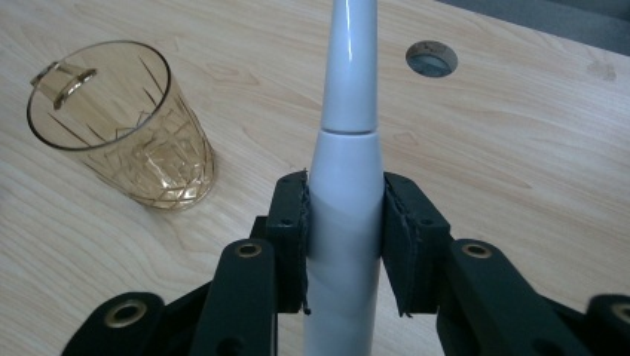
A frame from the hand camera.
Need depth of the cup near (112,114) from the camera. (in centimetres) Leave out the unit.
22.7

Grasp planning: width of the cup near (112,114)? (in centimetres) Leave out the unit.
6.4

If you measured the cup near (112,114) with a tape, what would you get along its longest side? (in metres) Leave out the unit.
0.109

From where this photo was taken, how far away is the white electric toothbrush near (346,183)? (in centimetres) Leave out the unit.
8.6

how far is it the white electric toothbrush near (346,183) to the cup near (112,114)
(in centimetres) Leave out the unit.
21.2

